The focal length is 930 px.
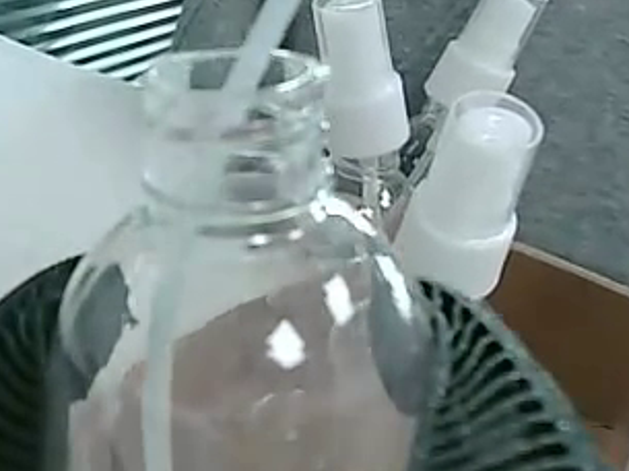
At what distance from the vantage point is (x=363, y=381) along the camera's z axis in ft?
0.315

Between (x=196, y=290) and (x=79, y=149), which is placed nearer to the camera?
(x=196, y=290)

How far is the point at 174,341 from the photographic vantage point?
95 mm

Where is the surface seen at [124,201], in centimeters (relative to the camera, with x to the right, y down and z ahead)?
(-8.5, -1.5, 41.4)

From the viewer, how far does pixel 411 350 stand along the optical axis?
10.1cm

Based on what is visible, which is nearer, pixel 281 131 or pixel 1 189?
pixel 281 131

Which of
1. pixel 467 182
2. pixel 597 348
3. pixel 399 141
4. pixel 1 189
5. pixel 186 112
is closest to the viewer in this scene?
pixel 186 112

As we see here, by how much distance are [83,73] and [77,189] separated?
131mm

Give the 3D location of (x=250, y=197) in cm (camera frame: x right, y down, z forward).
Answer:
(-0.6, -0.4, 9.3)

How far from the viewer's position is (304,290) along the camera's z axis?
94mm

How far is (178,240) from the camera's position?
3.75 inches

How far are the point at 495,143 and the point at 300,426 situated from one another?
9.7 cm

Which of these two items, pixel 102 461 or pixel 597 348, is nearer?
pixel 102 461

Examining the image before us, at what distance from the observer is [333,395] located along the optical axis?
9.4 cm

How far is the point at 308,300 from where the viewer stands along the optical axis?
0.094 metres

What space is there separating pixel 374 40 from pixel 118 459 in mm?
159

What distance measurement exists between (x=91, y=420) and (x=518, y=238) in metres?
0.367

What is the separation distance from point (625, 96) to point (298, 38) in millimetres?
181

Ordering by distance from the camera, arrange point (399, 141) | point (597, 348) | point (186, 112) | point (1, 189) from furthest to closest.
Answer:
point (1, 189)
point (597, 348)
point (399, 141)
point (186, 112)

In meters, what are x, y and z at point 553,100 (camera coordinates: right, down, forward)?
(0.106, -0.060, 0.415)

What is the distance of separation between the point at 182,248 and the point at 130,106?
417 millimetres

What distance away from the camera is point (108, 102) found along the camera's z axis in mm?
496

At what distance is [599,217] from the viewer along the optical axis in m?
0.423
